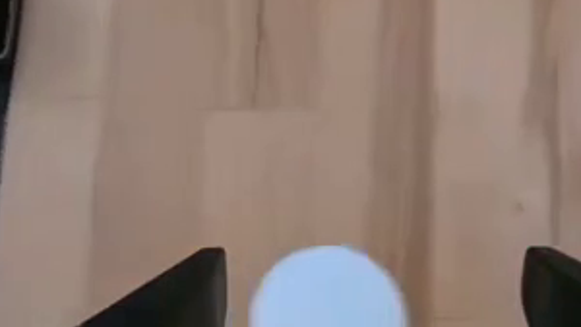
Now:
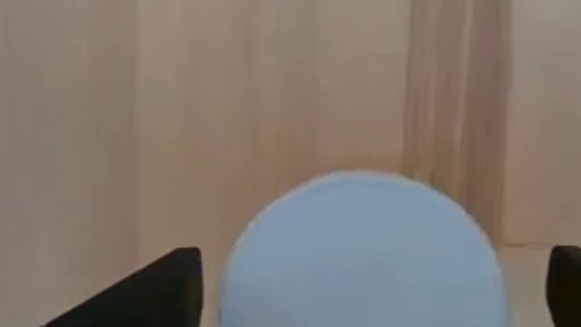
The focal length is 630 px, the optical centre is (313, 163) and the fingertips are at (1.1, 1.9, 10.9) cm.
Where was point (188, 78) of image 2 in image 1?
[232, 209]
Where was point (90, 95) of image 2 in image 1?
[168, 219]
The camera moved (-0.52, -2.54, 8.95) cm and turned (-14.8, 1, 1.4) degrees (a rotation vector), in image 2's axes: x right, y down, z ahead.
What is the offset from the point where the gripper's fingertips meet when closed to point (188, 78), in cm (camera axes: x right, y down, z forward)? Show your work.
In image 1: (232, 209)
Lens distortion: small
Without the rotation = (232, 209) rotated by (14.8, -1, -1.4) degrees = (219, 47)
Shift in x = 219 - 188 = 31 px
Pixels from centre = 219 - 313 = -94 px
Depth = (focal length * move right - pixels from centre * move ahead) / shift = (630 * (-0.52) - (-94) * 8.95) / 31 = (-327.6 - (-841.3)) / 31 = 513.7 / 31 = 16.6 cm
Right of the camera = (x - centre x) * depth / focal length = (188 - 313) * 16.6 / 630 = -3.3 cm
Down from the camera = (y - centre y) * depth / focal length = (78 - 163) * 16.6 / 630 = -2.2 cm
From the fingertips = (right, down, depth) - fingertips = (-3.3, -2.2, 16.6) - (1.1, 1.9, 10.9) = (-4.4, -4.1, 5.7) cm
Between the fingers? no
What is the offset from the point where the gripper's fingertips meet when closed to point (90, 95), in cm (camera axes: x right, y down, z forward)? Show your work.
In image 1: (168, 219)
Lens distortion: small
Without the rotation = (168, 219) rotated by (14.8, -1, -1.4) degrees = (154, 59)
Shift in x = 154 - 90 = 64 px
Pixels from centre = 154 - 313 = -159 px
Depth = (focal length * move right - pixels from centre * move ahead) / shift = (630 * (-0.52) - (-159) * 8.95) / 64 = (-327.6 - (-1423.05)) / 64 = 1095.45 / 64 = 17.1 cm
Right of the camera = (x - centre x) * depth / focal length = (90 - 313) * 17.1 / 630 = -6.1 cm
Down from the camera = (y - centre y) * depth / focal length = (95 - 163) * 17.1 / 630 = -1.8 cm
From the fingertips = (right, down, depth) - fingertips = (-6.1, -1.8, 17.1) - (1.1, 1.9, 10.9) = (-7.2, -3.7, 6.2) cm
Between the fingers? no
